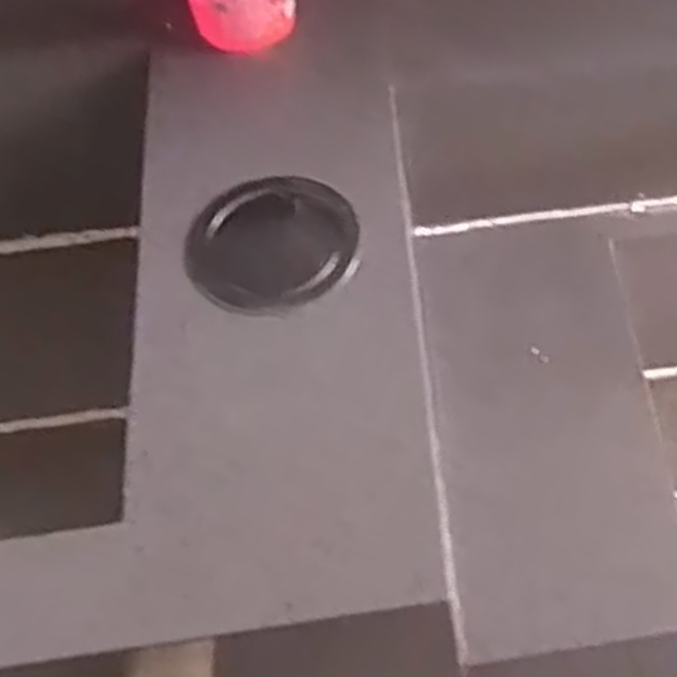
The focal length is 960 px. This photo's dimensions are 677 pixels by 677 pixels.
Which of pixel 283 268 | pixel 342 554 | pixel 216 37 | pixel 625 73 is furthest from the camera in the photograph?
pixel 625 73

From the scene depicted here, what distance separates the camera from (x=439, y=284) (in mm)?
978

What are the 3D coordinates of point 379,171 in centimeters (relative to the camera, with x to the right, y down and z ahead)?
(3.6, -13.5, 78.0)

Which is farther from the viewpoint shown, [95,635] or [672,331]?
[672,331]

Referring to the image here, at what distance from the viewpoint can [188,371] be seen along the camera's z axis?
71.5cm

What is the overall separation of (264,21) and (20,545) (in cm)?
44.7

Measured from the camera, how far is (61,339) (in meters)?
1.085

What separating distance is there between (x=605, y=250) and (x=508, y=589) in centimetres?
36.0

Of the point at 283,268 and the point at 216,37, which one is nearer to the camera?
the point at 283,268

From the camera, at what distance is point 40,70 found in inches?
46.40

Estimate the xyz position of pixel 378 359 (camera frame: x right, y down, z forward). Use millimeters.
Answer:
(31, 15, 695)

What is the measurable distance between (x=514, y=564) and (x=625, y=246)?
0.354 meters

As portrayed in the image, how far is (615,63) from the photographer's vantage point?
0.919 m

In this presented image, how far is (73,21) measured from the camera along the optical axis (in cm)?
118.1

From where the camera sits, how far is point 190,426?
69.3 centimetres

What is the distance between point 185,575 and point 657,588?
1.233ft

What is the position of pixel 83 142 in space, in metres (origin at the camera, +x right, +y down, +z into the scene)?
(-0.303, -0.242, 1.265)

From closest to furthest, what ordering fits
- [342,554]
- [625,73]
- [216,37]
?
[342,554] < [216,37] < [625,73]

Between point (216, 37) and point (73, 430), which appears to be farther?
point (73, 430)

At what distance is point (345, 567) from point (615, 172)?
554 millimetres

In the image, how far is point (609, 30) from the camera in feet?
2.944

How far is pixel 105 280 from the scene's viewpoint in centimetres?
106.8

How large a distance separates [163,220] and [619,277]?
453mm
